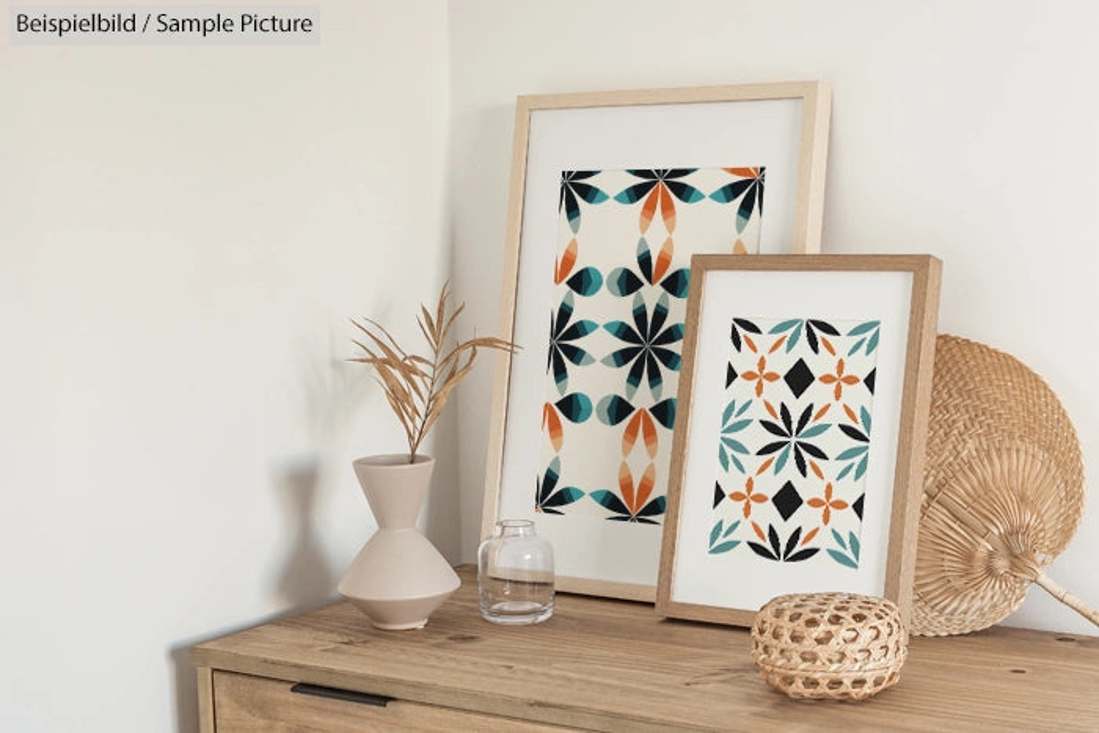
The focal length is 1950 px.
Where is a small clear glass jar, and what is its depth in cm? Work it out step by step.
Location: (515, 575)
Edges: (514, 520), (517, 622)
Size in pixels = √((517 - 514)² + (622 - 520)²) = 102 px
Physical size ≈ 13.2 cm
Depth = focal length × physical size / size in pixels = 1950 × 13.2 / 102 = 252.4 cm
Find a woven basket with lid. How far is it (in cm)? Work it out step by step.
Location: (829, 645)
Edges: (752, 642), (906, 647)
Size in pixels = √((906 - 752)² + (647 - 642)²) = 154 px
Physical size ≈ 17.1 cm
Depth = focal length × physical size / size in pixels = 1950 × 17.1 / 154 = 216.5 cm
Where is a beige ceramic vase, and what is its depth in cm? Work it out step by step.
Location: (397, 548)
Edges: (393, 455), (401, 628)
Size in pixels = √((401 - 393)² + (628 - 455)²) = 173 px
Physical size ≈ 21.9 cm
Depth = focal length × physical size / size in pixels = 1950 × 21.9 / 173 = 246.8 cm
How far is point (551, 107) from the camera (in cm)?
274.1
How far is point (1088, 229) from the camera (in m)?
2.451
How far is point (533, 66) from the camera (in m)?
2.809
